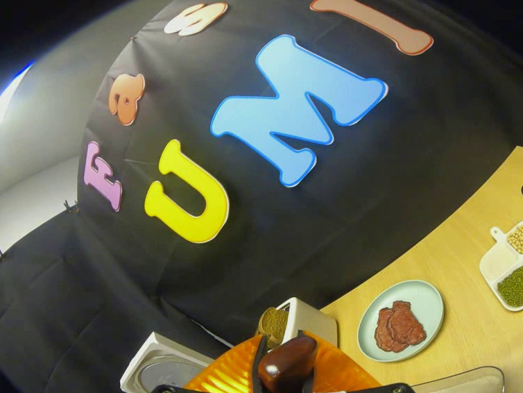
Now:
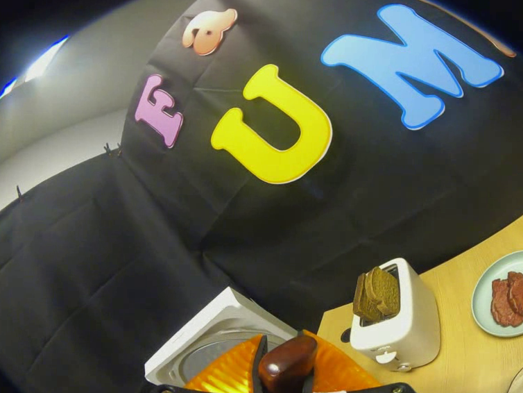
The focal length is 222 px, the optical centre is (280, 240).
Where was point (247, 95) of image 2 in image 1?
[162, 170]
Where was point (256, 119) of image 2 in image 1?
[172, 191]
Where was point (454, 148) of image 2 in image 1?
[334, 194]
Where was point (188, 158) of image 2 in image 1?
[131, 221]
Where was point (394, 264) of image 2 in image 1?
[289, 303]
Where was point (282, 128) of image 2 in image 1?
[192, 198]
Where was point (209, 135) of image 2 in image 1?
[143, 203]
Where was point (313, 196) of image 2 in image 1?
[229, 248]
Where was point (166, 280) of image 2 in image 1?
[133, 322]
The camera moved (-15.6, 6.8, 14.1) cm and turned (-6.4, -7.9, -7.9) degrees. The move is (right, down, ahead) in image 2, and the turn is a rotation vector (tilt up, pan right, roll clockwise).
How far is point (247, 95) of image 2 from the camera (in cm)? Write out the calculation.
In image 1: (162, 170)
Lens distortion: too large to triangulate
Depth ≈ 45.5 cm
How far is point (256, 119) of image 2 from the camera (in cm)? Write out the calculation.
In image 1: (172, 191)
Lens distortion: too large to triangulate
Depth ≈ 49.6 cm
